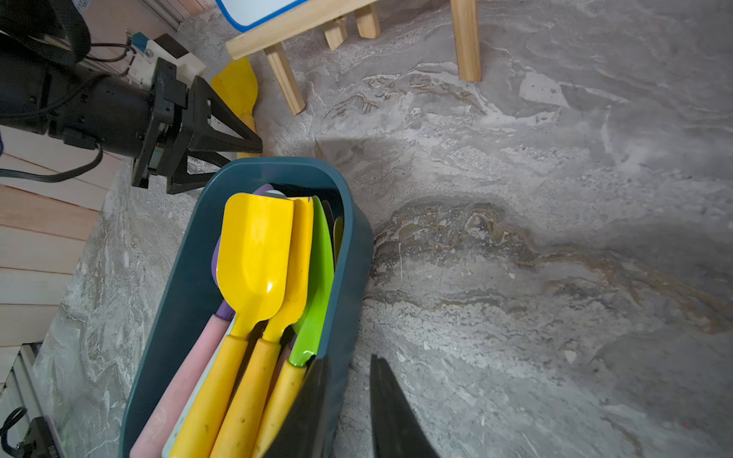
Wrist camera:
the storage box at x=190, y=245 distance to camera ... 22.8 cm.
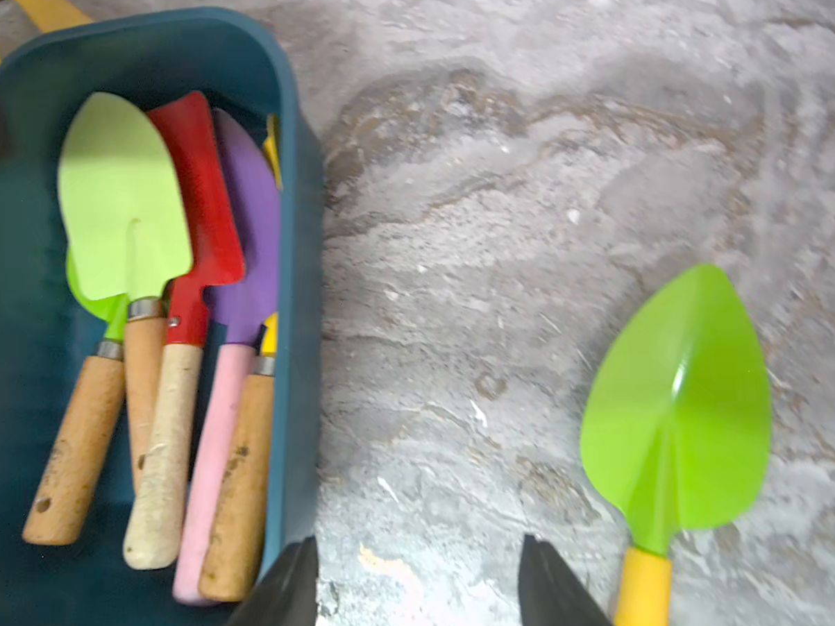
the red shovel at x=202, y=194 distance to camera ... 23.5 cm.
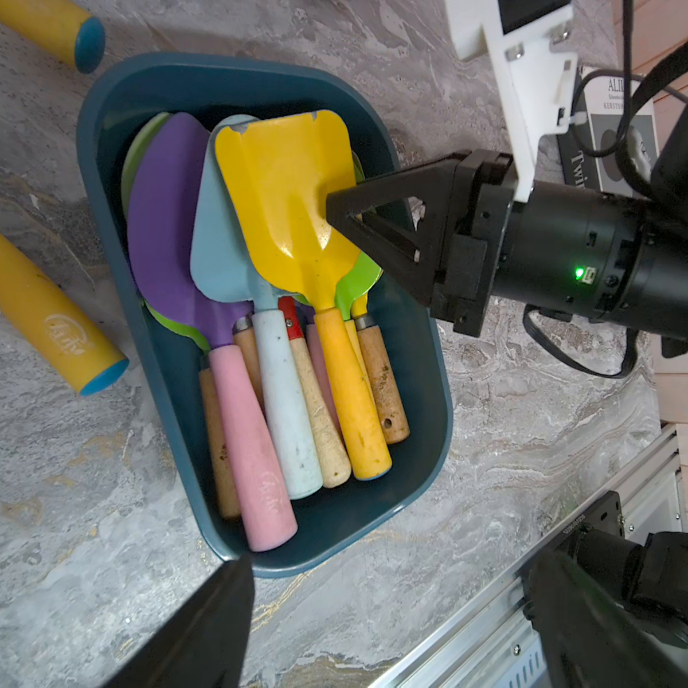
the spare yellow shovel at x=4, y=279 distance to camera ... 17.1 cm.
